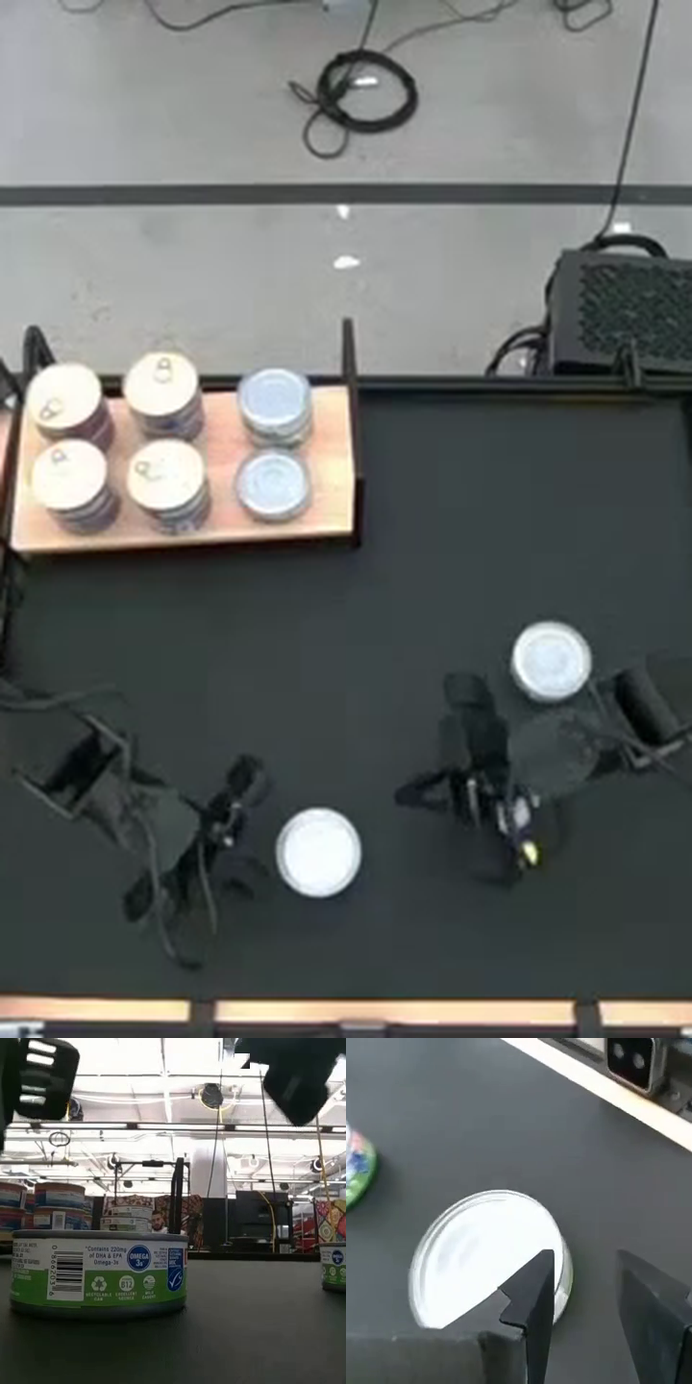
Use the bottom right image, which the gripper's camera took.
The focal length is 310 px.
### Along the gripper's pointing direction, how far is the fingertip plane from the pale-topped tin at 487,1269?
4.5 centimetres

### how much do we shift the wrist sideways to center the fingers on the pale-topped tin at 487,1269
4.5 centimetres to the left

